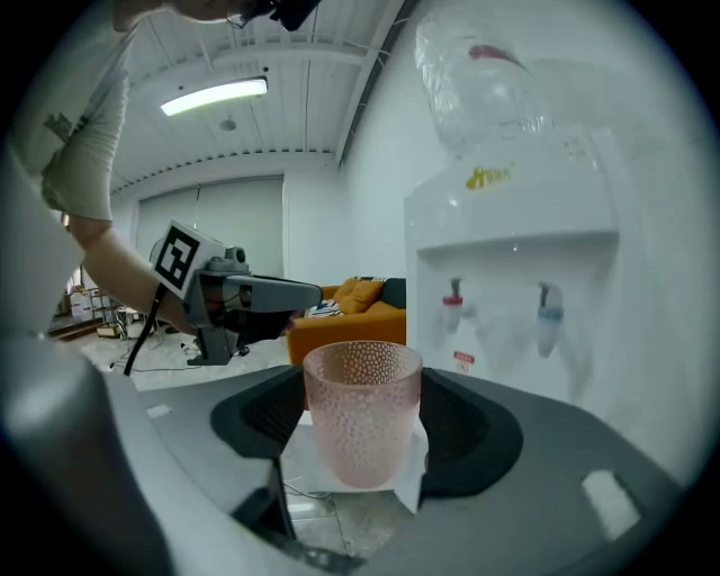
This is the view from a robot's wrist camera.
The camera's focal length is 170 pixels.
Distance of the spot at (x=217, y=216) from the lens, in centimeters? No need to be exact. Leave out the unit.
257
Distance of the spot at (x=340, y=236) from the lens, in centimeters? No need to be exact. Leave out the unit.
282
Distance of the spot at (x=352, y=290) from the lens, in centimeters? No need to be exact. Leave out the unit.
159
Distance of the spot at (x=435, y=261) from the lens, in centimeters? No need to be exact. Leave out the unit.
25
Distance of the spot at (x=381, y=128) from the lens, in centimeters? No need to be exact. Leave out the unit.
124
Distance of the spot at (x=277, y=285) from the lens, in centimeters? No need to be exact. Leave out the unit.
16
